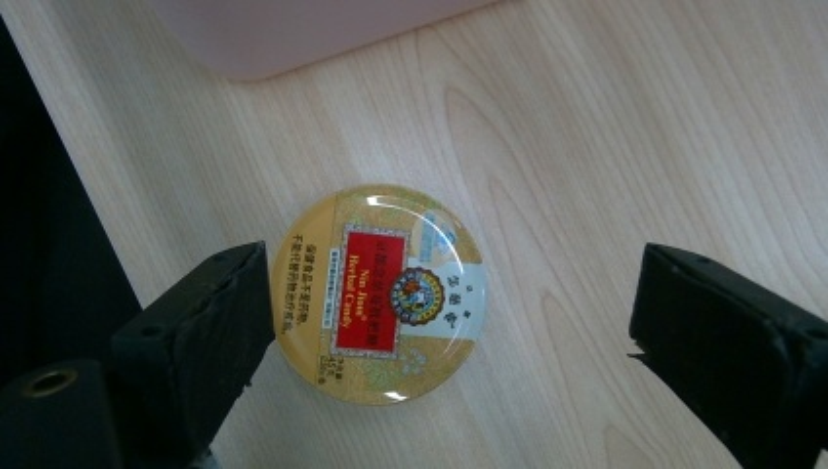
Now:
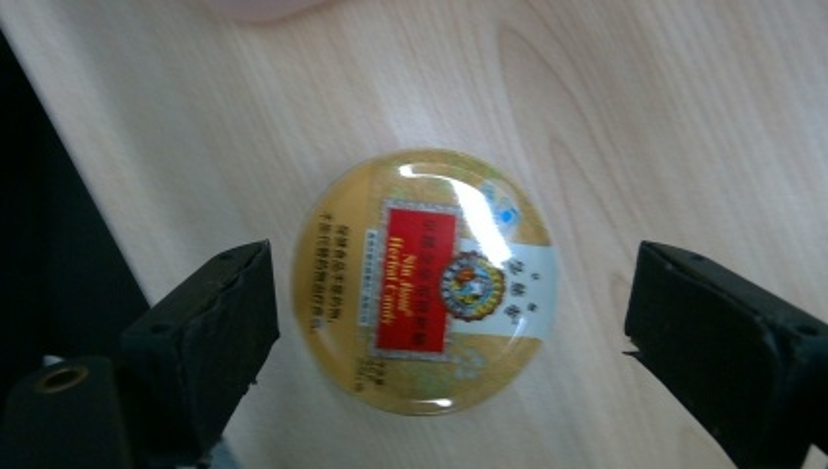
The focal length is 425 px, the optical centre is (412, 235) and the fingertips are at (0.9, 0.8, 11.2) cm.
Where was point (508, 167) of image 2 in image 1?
[453, 200]
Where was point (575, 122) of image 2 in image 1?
[508, 164]
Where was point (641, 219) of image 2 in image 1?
[565, 244]
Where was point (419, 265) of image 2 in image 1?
[373, 278]
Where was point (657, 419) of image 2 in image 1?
[584, 417]
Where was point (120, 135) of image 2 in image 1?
[126, 170]
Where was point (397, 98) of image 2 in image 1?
[360, 143]
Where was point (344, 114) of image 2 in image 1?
[316, 155]
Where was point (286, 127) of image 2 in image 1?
[267, 165]
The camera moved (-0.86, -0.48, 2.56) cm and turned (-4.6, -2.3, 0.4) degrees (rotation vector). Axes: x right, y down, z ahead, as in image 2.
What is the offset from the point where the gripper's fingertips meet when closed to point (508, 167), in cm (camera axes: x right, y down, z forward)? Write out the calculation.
Match in image 1: (453, 200)
Lens distortion: small
Without the rotation = (453, 200) rotated by (4.6, 2.3, -0.4) degrees = (470, 165)
Disparity in x = 470 - 508 = -38 px
Pixels from centre = 470 - 412 = 58 px
Depth = (focal length * move right - pixels from centre * move ahead) / disparity = (425 * (-0.86) - 58 * 2.56) / (-38) = (-365.5 - 148.48) / (-38) = -513.98 / (-38) = 13.5 cm
Right of the camera = (x - centre x) * depth / focal length = (508 - 412) * 13.5 / 425 = 3.0 cm
Down from the camera = (y - centre y) * depth / focal length = (167 - 235) * 13.5 / 425 = -2.2 cm
From the fingertips = (right, down, depth) - fingertips = (3.0, -2.2, 13.5) - (0.9, 0.8, 11.2) = (2.1, -3.0, 2.3) cm
Would closing now pinch that exact spot? no
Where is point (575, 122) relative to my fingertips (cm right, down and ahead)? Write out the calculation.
Match in image 1: (508, 164)
Lens distortion: small
Without the rotation = (508, 164) rotated by (4.6, 2.3, -0.4) degrees = (527, 127)
Disparity in x = 527 - 575 = -48 px
Pixels from centre = 527 - 412 = 115 px
Depth = (focal length * move right - pixels from centre * move ahead) / disparity = (425 * (-0.86) - 115 * 2.56) / (-48) = (-365.5 - 294.4) / (-48) = -659.9 / (-48) = 13.7 cm
Right of the camera = (x - centre x) * depth / focal length = (575 - 412) * 13.7 / 425 = 5.3 cm
Down from the camera = (y - centre y) * depth / focal length = (122 - 235) * 13.7 / 425 = -3.6 cm
From the fingertips = (right, down, depth) - fingertips = (5.3, -3.6, 13.7) - (0.9, 0.8, 11.2) = (4.4, -4.4, 2.5) cm
Would closing now pinch that exact spot? no
